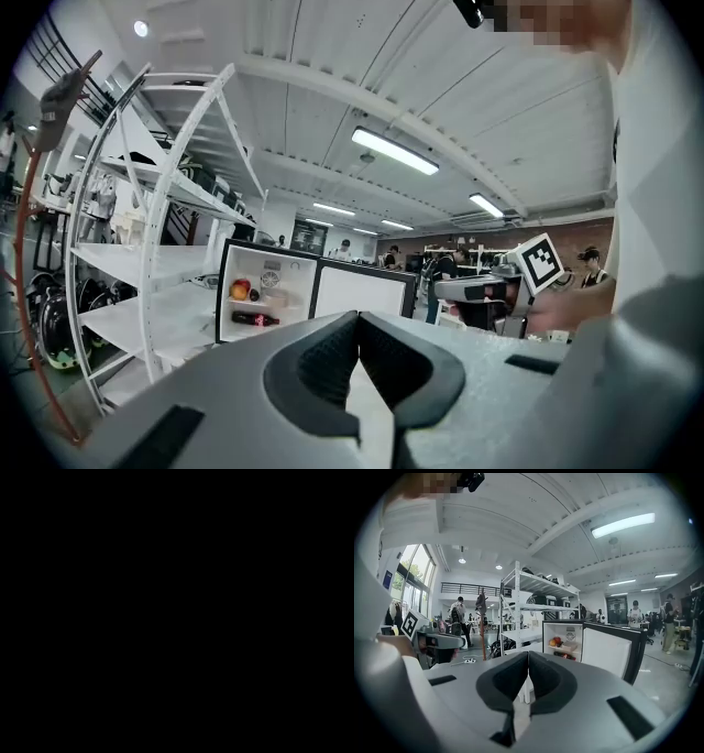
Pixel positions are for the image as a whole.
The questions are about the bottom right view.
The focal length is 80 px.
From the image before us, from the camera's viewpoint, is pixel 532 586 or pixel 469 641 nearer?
pixel 532 586

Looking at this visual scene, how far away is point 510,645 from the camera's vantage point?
71.78 inches

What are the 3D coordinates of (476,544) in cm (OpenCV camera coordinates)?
(-104.8, -135.5, 121.2)

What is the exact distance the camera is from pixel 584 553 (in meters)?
1.721

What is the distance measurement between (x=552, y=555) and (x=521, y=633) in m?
2.165

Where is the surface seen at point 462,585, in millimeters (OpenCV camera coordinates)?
(-4908, -1941, 4919)

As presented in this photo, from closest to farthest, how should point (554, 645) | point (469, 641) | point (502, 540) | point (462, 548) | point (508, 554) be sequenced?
point (554, 645)
point (502, 540)
point (508, 554)
point (469, 641)
point (462, 548)

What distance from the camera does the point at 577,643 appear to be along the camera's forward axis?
2.353ft

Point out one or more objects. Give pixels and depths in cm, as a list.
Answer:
- container (570,647): 60.8 cm

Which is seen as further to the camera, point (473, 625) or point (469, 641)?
point (473, 625)

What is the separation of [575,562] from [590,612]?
360.6 cm

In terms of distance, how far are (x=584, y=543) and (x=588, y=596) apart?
161.80 inches

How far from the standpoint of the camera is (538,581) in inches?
50.77

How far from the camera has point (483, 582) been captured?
230.89 inches

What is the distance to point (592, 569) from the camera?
218.1 centimetres

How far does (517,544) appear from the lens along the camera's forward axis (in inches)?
61.59

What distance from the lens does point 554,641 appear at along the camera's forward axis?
2.562ft

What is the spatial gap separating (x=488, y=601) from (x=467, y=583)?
86.15 inches
